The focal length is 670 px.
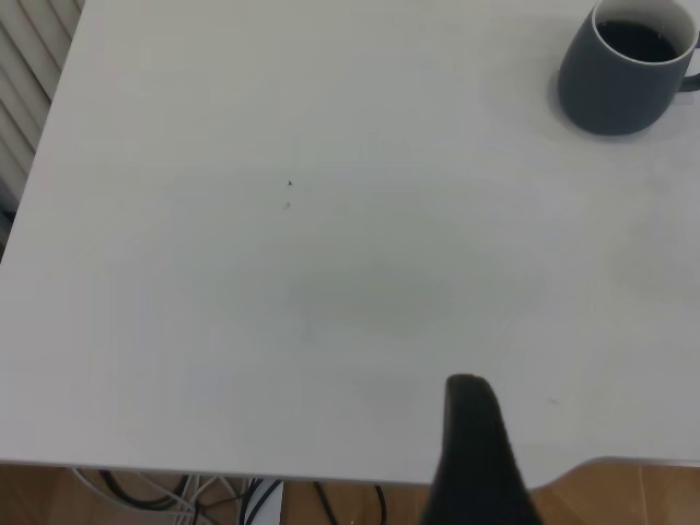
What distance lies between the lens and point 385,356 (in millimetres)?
494

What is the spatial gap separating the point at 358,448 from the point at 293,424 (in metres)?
0.049

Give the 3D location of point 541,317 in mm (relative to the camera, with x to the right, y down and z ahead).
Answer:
(138, 35, 504)

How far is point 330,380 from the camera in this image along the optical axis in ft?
1.598

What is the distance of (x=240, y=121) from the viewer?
58.7 cm

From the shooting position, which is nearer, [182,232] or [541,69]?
[182,232]

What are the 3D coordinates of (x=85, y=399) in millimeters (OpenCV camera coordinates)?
(-195, 93, 486)

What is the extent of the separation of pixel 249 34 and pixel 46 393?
0.362 m

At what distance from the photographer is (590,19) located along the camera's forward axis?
0.521m

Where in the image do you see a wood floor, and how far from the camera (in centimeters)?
(219, 498), 145.8 centimeters

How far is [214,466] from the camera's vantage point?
1.523ft

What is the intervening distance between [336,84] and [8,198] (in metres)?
0.357

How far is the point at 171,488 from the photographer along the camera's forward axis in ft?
4.865

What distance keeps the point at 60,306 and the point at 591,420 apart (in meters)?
0.400

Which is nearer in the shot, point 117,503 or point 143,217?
point 143,217

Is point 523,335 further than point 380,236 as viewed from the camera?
No

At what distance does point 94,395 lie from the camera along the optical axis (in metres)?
0.487

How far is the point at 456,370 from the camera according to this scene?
1.602 feet
